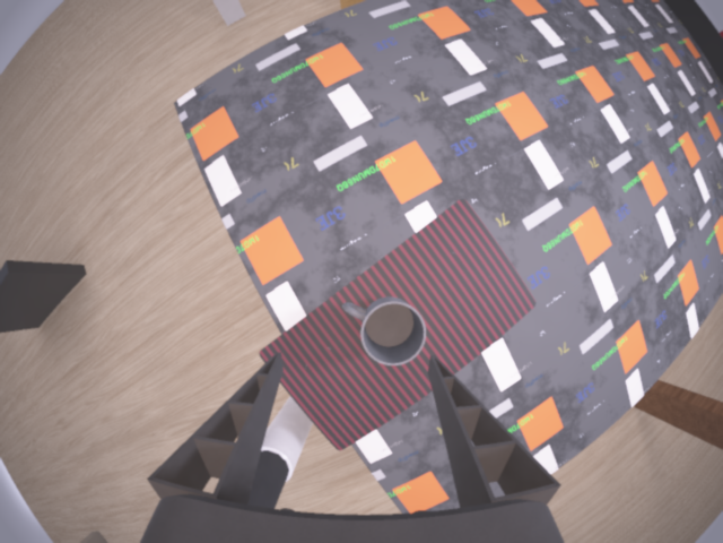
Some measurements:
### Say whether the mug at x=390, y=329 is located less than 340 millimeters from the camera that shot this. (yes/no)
no

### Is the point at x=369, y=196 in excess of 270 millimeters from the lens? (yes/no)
yes

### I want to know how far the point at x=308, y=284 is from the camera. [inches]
21.1 inches

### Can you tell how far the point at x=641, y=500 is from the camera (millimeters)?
1208 millimeters

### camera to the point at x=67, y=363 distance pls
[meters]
1.347 meters

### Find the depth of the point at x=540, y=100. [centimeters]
53.0 centimeters

